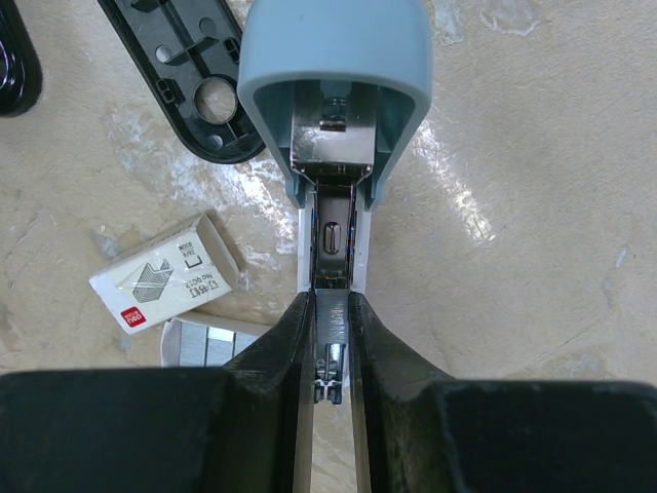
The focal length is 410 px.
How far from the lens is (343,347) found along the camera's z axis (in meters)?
0.16

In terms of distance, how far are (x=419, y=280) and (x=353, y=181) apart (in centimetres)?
8.0

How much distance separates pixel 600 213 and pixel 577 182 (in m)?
0.02

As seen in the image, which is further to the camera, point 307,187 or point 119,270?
point 119,270

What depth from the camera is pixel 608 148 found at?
16.2 centimetres

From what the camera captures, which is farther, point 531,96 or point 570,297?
point 570,297

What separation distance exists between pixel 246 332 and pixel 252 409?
14.7cm

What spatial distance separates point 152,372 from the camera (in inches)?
1.34

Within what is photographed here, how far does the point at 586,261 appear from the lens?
0.587 ft

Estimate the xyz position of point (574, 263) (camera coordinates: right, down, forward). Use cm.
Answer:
(10.6, 0.5, 17.9)

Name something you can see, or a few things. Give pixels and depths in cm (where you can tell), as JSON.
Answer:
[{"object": "tiny white box", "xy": [165, 275], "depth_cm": 16.5}, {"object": "stapler", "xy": [334, 92]}]

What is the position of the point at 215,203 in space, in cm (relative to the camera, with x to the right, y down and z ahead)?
(-5.2, -2.1, 17.3)

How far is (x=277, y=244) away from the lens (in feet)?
0.59

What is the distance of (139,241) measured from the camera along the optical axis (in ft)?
0.59

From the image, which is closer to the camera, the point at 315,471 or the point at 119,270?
the point at 119,270

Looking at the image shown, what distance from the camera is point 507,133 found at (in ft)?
0.53

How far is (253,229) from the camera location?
0.578ft

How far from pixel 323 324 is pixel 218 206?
0.07m
